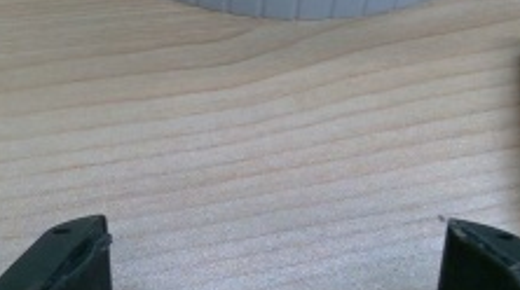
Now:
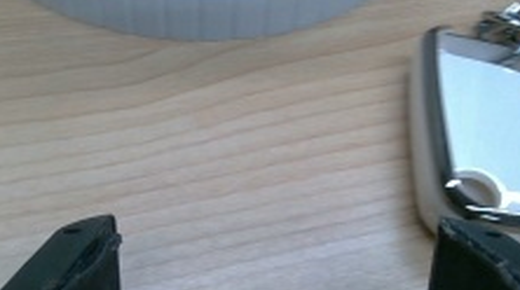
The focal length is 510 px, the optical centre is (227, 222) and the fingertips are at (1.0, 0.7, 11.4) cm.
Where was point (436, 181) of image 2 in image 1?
out of view
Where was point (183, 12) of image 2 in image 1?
out of view
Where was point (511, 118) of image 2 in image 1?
out of view
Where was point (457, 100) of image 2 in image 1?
out of view
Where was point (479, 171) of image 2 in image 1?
out of view
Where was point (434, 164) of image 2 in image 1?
out of view
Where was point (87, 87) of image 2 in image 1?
[182, 66]
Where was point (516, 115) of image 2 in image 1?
out of view
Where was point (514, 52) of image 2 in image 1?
out of view
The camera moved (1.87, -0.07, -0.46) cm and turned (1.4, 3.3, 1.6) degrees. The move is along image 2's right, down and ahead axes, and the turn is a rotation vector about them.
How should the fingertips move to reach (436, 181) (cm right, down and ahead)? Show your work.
In image 1: out of view, so can't triangulate
Depth ≈ 11.9 cm
Right of the camera = (x - centre x) · depth / focal length = (436 - 227) · 11.9 / 510 = 4.9 cm
Down from the camera = (y - centre y) · depth / focal length = (181 - 222) · 11.9 / 510 = -1.0 cm
From the fingertips = (right, down, depth) - fingertips = (4.9, -1.0, 11.9) - (1.0, 0.7, 11.4) = (3.9, -1.7, 0.5) cm
Between the fingers? maybe
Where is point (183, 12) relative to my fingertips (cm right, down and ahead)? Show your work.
In image 1: out of view, so can't triangulate
Depth ≈ 15.1 cm
Right of the camera = (x - centre x) · depth / focal length = (183 - 227) · 15.1 / 510 = -1.3 cm
Down from the camera = (y - centre y) · depth / focal length = (12 - 222) · 15.1 / 510 = -6.2 cm
From the fingertips = (right, down, depth) - fingertips = (-1.3, -6.2, 15.1) - (1.0, 0.7, 11.4) = (-2.3, -6.9, 3.7) cm
Between the fingers? no
